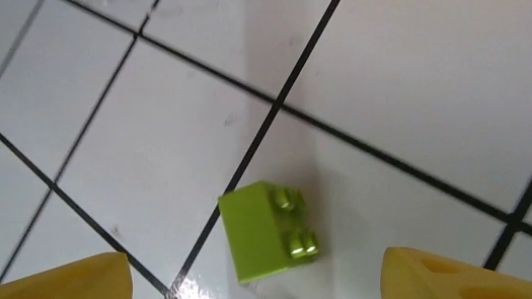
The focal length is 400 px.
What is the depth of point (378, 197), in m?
0.155
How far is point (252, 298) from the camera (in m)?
0.165
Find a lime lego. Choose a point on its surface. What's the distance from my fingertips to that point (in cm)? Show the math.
Where the fingertips would meet: pixel (253, 271), depth ≈ 9.3 cm
Lime lego: pixel (269, 231), depth ≈ 13.7 cm
Forward = object depth − fingertip depth = 13.7 − 9.3 = 4.4 cm
Right of the fingertips ≈ 0.6 cm
Down from the fingertips ≈ 0.3 cm
Straight-line distance = √(forward² + right² + down²) = √(4.4² + 0.6² + 0.3²) = 4.5 cm
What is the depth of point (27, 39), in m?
0.273
